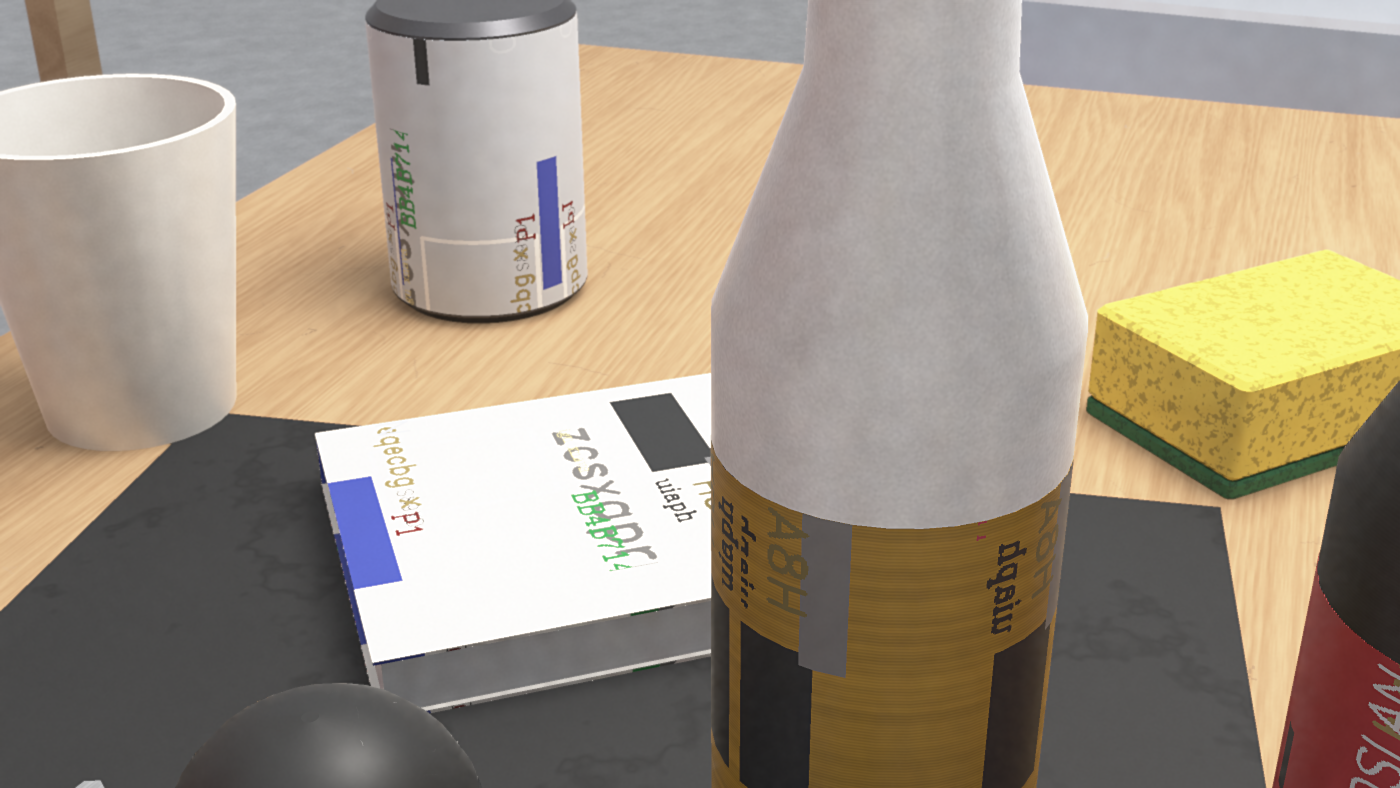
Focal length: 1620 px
Give me the depth of the sponge located at (1250, 369).
a) 62.4in
b) 33.8in
c) 9.9in
d) 18.3in
=> d
How far is the cup located at (121, 254) from where the picture was taken?
a) 10.0in
b) 18.4in
c) 3.0in
d) 5.5in
=> b
What distance is there between the cup located at (121, 254) and the sponge located at (1250, 369)?
a) 12.9in
b) 27.9in
=> a
How far off is the can located at (480, 154) from the spot at (217, 45)?
a) 125.8in
b) 66.6in
c) 35.3in
=> a
